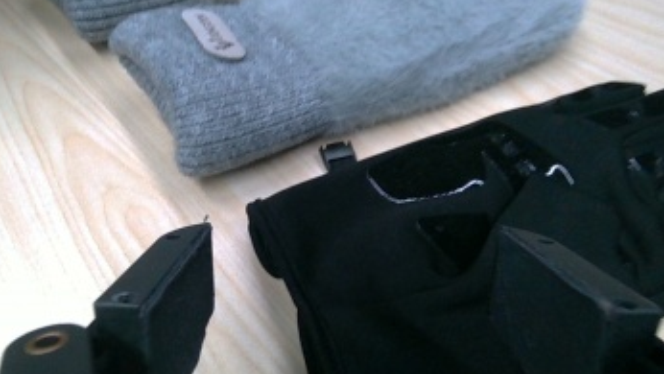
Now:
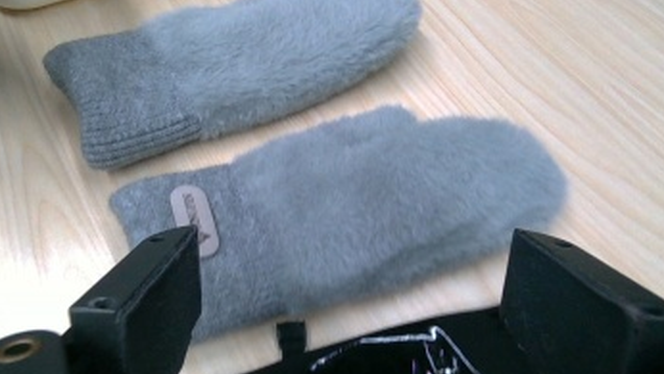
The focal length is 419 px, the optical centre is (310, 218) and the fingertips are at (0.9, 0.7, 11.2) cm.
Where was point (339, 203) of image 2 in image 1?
[364, 9]
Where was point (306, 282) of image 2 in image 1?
[348, 80]
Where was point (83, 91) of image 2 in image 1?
out of view
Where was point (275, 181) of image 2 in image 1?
[291, 2]
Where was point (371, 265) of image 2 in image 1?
[413, 58]
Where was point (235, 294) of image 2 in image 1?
[274, 93]
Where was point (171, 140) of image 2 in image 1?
out of view
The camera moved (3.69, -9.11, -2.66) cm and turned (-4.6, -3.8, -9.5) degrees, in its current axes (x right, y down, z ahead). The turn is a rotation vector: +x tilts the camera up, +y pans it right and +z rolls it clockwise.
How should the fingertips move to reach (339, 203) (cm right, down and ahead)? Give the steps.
Same point in image 1: (364, 9)
Lens distortion: small
Without the rotation = (364, 9) rotated by (4.6, 3.8, 9.5) degrees = (434, -23)
Shift in y = -23 - 203 = -226 px
Pixels from centre = -23 - 218 = -241 px
Depth = (focal length * move down - pixels from centre * move ahead) / shift = (419 * (-9.11) - (-241) * (-2.66)) / (-226) = (-3817.09 - 641.06) / (-226) = -4458.15 / (-226) = 19.7 cm
Right of the camera = (x - centre x) * depth / focal length = (339 - 310) * 19.7 / 419 = 1.4 cm
Down from the camera = (y - centre y) * depth / focal length = (203 - 218) * 19.7 / 419 = -0.7 cm
Offset = (right, down, depth) - fingertips = (1.4, -0.7, 19.7) - (0.9, 0.7, 11.2) = (0.5, -1.4, 8.5) cm
Would the fingertips close on that exact spot? no
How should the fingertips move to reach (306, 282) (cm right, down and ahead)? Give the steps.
Same point in image 1: (348, 80)
Lens distortion: small
Without the rotation = (348, 80) rotated by (4.6, 3.8, 9.5) degrees = (404, 51)
Shift in y = 51 - 282 = -231 px
Pixels from centre = 51 - 218 = -167 px
Depth = (focal length * move down - pixels from centre * move ahead) / shift = (419 * (-9.11) - (-167) * (-2.66)) / (-231) = (-3817.09 - 444.22) / (-231) = -4261.31 / (-231) = 18.4 cm
Right of the camera = (x - centre x) * depth / focal length = (306 - 310) * 18.4 / 419 = -0.2 cm
Down from the camera = (y - centre y) * depth / focal length = (282 - 218) * 18.4 / 419 = 2.8 cm
Offset = (right, down, depth) - fingertips = (-0.2, 2.8, 18.4) - (0.9, 0.7, 11.2) = (-1.1, 2.1, 7.2) cm
Would the fingertips close on that exact spot? no
